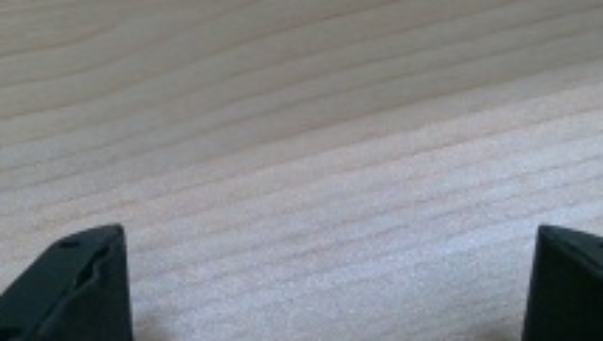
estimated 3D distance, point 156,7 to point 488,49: 79 millimeters.
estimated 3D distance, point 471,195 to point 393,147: 19 millimeters.
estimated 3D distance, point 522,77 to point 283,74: 54 millimeters.
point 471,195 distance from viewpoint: 123 millimeters.
